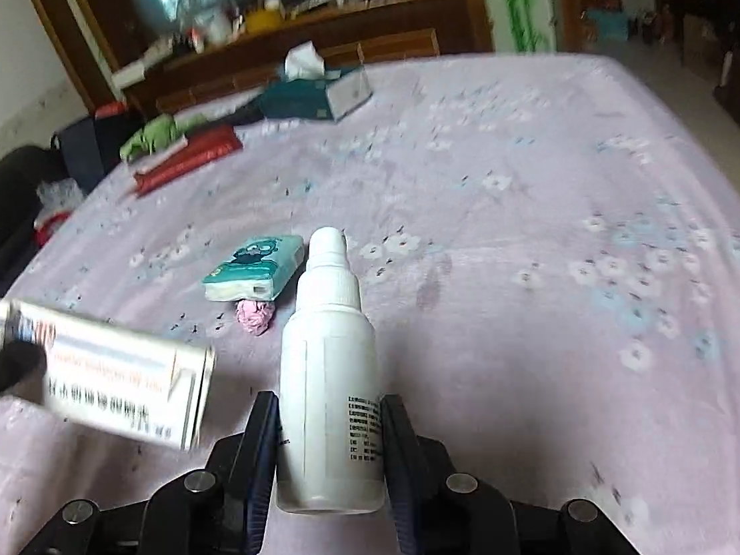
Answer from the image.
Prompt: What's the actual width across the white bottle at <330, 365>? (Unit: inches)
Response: around 1 in

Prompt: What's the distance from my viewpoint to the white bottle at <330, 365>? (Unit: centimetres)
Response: around 11 cm

